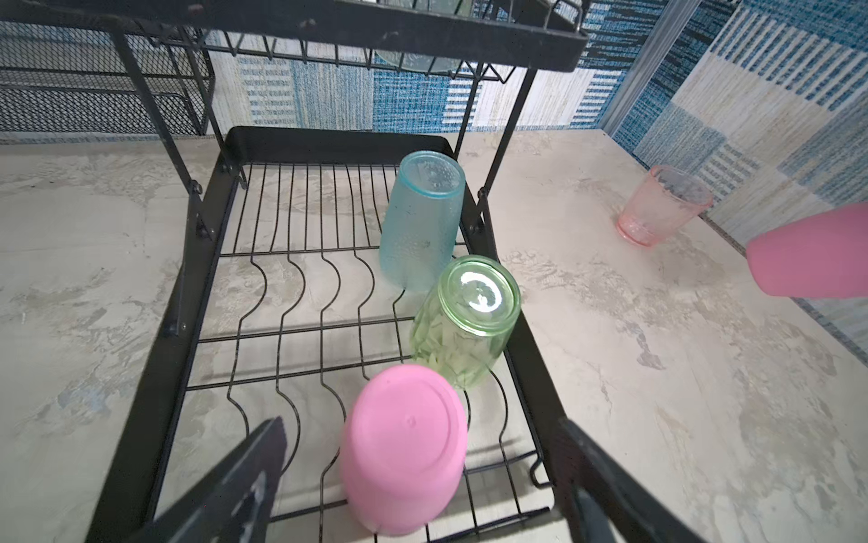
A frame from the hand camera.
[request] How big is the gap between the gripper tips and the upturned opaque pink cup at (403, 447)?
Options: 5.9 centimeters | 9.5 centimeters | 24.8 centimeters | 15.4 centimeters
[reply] 5.9 centimeters
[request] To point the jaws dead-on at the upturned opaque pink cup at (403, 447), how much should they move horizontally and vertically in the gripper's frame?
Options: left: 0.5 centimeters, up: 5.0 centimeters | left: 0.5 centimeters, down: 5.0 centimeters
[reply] left: 0.5 centimeters, down: 5.0 centimeters
